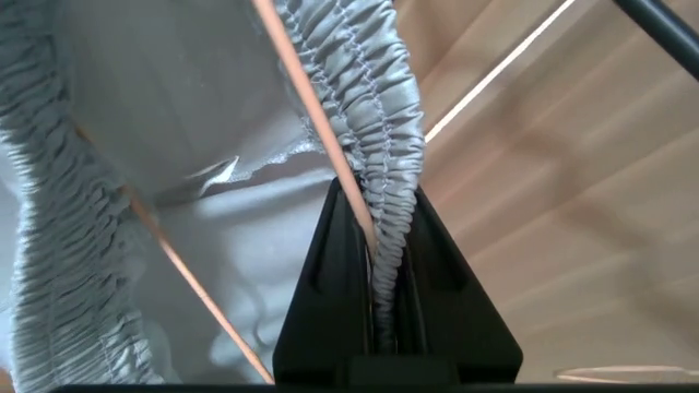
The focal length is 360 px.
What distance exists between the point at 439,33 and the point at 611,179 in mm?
373

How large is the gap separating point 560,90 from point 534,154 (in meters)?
0.12

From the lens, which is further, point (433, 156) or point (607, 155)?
point (433, 156)

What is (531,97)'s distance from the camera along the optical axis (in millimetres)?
580

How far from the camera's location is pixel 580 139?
0.56 meters

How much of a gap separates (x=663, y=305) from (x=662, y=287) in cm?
3.8

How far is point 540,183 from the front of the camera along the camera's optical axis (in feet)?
2.09

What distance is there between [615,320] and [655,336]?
6.1 centimetres

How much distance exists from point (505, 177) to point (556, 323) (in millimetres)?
352

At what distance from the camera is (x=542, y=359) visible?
81.1cm

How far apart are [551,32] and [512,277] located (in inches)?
19.36

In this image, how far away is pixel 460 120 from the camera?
2.199ft

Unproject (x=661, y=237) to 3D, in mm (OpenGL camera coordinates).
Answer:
(505, -64, -560)

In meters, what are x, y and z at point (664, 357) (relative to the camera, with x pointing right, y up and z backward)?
(0.581, -0.293, -0.638)

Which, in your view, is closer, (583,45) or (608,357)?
(583,45)

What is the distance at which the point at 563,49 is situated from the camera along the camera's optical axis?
0.52 metres

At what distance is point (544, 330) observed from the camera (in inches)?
30.60

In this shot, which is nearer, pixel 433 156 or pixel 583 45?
pixel 583 45

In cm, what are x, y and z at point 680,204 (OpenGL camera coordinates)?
(50.4, -1.1, -52.5)

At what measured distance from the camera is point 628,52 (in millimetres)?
479

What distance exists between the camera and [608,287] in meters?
0.65
